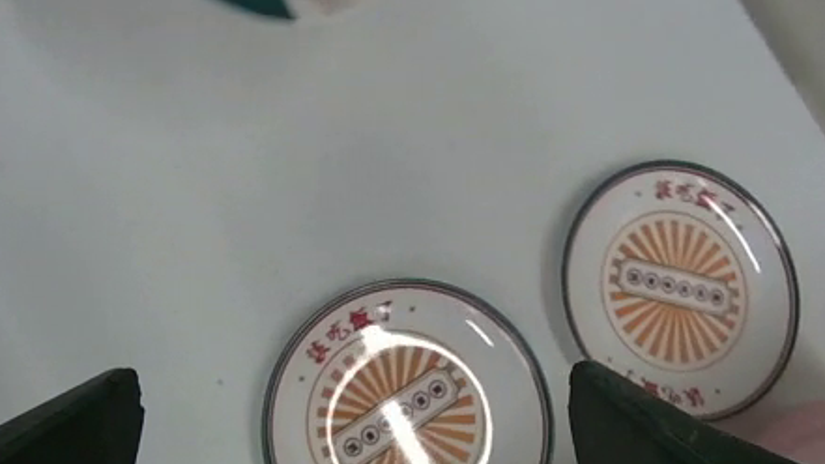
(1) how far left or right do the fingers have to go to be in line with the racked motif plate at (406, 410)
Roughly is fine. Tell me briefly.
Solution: Best guess: 0.02 metres right.
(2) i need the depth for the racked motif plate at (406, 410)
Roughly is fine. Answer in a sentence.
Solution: Its depth is about 0.46 metres.
